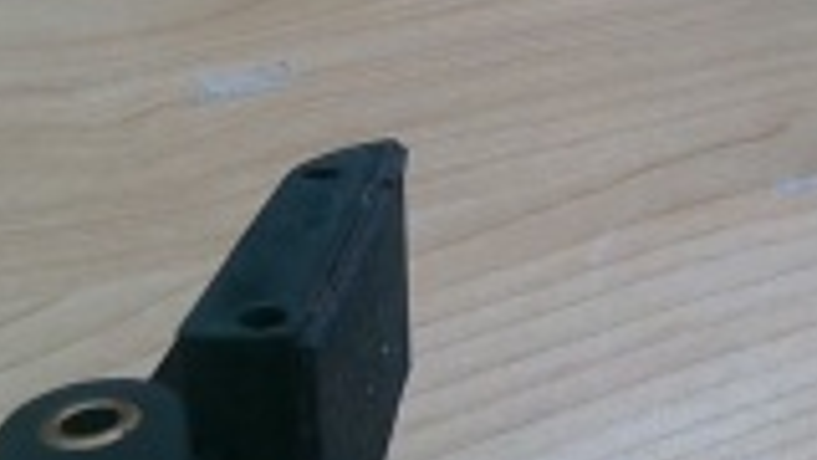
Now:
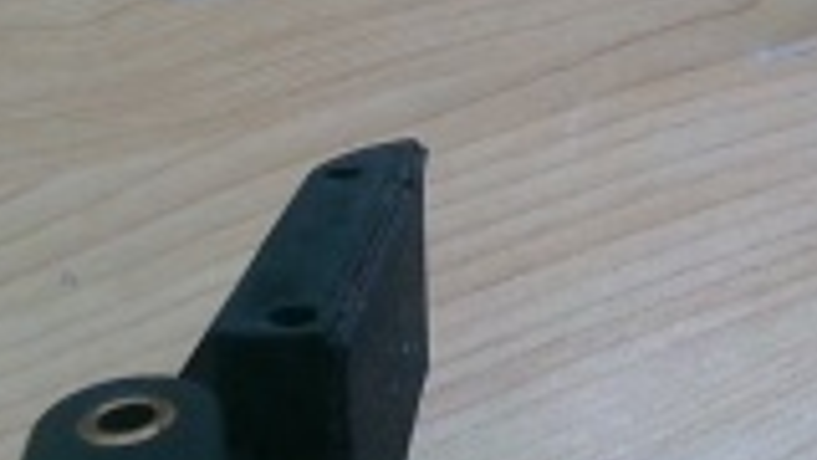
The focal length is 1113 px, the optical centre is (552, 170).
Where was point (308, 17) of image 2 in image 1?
[335, 128]
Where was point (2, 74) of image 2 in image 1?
[26, 177]
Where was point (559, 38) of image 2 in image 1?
[585, 159]
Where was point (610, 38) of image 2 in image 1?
[636, 161]
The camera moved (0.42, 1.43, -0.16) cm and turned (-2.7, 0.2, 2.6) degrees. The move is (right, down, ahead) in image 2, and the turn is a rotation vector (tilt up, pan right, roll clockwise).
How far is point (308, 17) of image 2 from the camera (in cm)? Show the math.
Match in image 1: (335, 128)
Lens distortion: small
Without the rotation = (335, 128) rotated by (2.7, -0.2, -2.6) degrees = (327, 85)
Parallax in y = 85 - 17 = 68 px
Pixels from centre = 85 - 170 = -85 px
Depth = (focal length * move down - pixels from centre * move ahead) / parallax = (1113 * 1.43 - (-85) * (-0.16)) / 68 = (1591.59 - 13.6) / 68 = 1577.99 / 68 = 23.2 cm
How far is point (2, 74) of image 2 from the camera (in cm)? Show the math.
Match in image 1: (26, 177)
Lens distortion: small
Without the rotation = (26, 177) rotated by (2.7, -0.2, -2.6) degrees = (21, 149)
Parallax in y = 149 - 74 = 75 px
Pixels from centre = 149 - 170 = -21 px
Depth = (focal length * move down - pixels from centre * move ahead) / parallax = (1113 * 1.43 - (-21) * (-0.16)) / 75 = (1591.59 - 3.36) / 75 = 1588.23 / 75 = 21.2 cm
